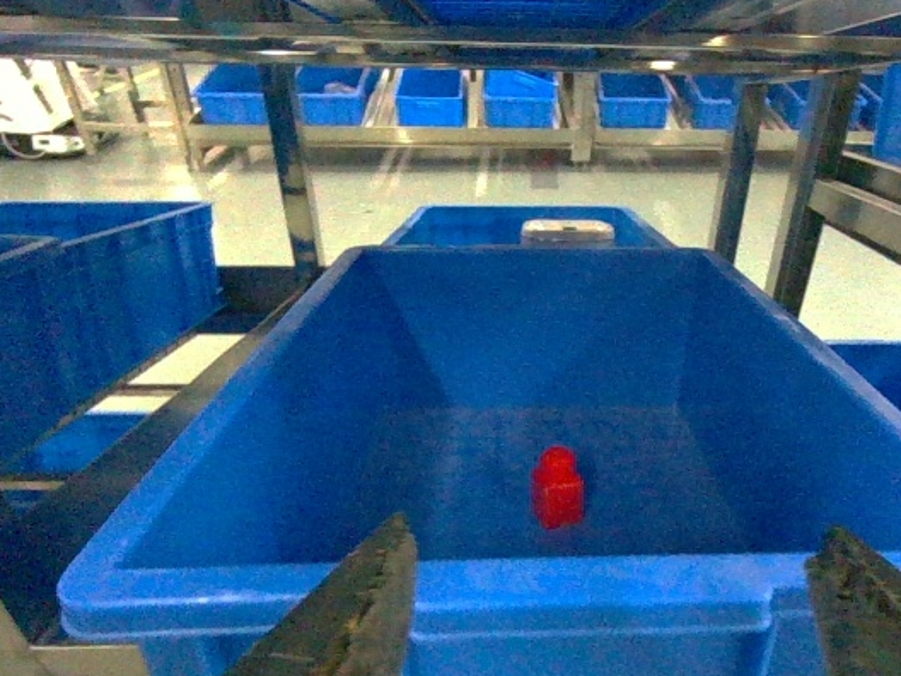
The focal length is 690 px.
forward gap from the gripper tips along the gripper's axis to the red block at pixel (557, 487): 33.1 cm
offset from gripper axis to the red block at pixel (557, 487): left 0.8 cm, down 25.6 cm
